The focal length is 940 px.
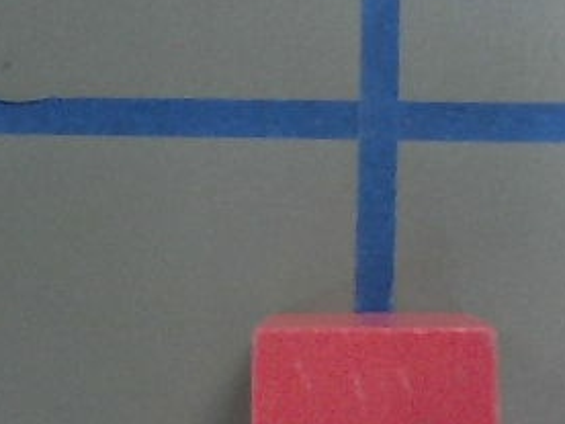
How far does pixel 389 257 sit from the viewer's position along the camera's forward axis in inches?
9.54

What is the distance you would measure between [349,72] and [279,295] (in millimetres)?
60

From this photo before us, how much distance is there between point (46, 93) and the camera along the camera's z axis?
0.25m

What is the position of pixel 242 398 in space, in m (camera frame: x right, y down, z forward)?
(-0.010, 0.048, 0.243)

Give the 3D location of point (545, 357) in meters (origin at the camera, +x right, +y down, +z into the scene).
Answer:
(0.066, 0.036, 0.239)

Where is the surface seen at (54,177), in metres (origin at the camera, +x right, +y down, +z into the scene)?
(-0.061, -0.009, 0.248)

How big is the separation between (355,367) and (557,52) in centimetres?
10.3

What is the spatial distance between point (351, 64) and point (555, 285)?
0.08m

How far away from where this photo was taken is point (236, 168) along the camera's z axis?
245 mm

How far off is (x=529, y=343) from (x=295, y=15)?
102mm

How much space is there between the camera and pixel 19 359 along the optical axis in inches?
9.74

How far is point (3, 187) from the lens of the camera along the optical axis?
0.25 m

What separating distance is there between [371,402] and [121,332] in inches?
3.17

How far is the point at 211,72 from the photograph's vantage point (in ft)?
0.81

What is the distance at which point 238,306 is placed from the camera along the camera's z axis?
24.4 centimetres

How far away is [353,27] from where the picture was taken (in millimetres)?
245

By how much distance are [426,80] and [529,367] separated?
0.252 ft

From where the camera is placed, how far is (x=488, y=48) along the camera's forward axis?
0.796 feet
